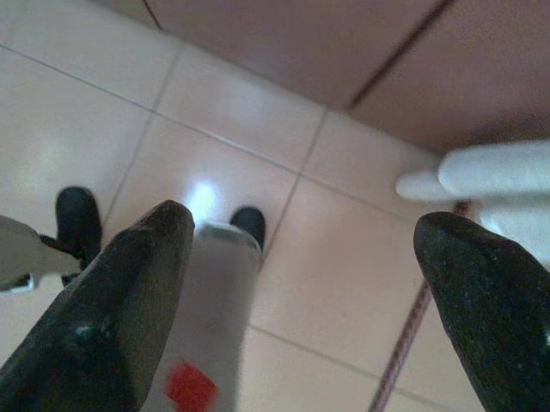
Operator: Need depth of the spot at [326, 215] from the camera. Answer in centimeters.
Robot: 64.6
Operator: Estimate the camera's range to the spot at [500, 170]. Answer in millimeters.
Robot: 380
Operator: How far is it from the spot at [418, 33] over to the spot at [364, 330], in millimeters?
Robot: 511
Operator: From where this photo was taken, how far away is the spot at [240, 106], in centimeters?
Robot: 63.5
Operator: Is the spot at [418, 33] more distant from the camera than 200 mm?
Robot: Yes.
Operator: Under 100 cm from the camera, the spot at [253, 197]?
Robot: Yes.
